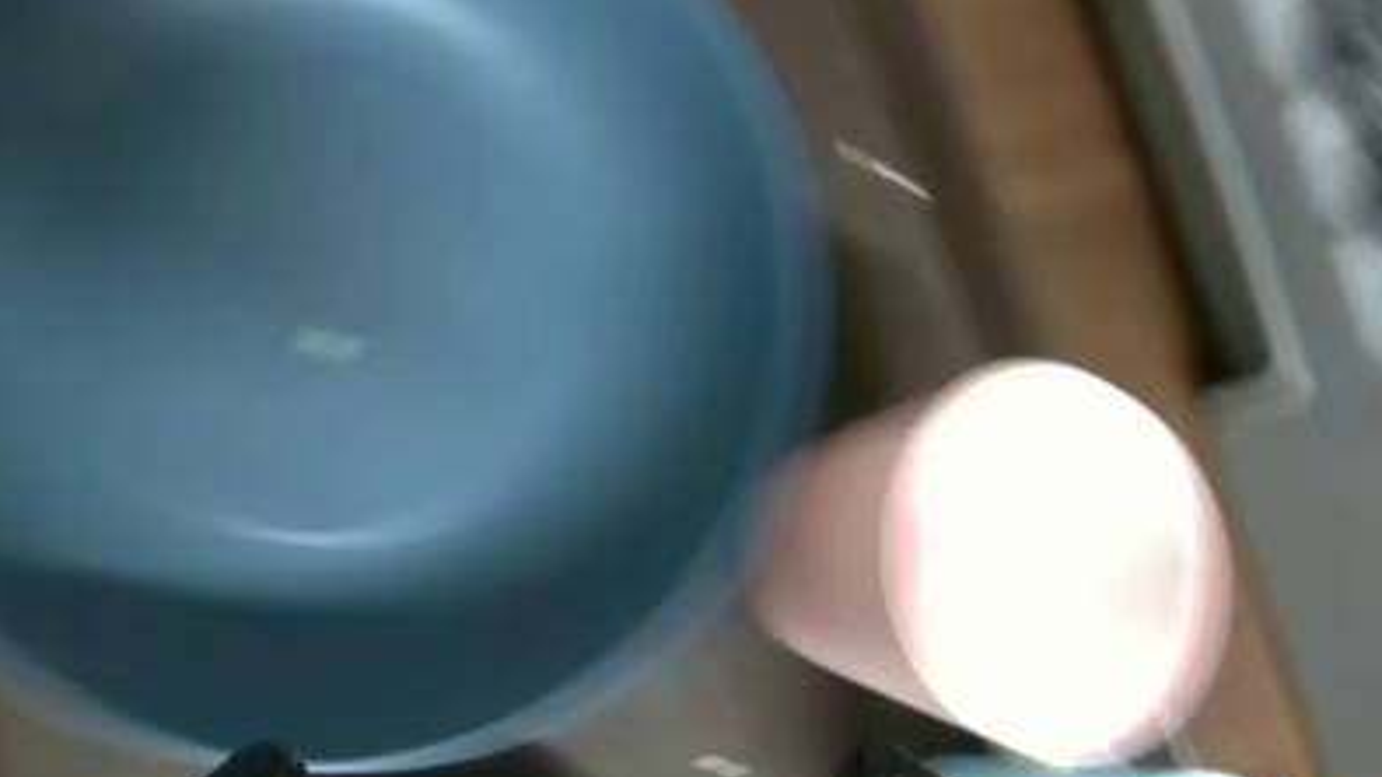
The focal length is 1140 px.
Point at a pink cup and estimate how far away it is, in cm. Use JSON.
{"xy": [995, 575], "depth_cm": 22.7}
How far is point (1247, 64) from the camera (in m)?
0.310
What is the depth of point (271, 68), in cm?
26.8
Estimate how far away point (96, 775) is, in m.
0.240
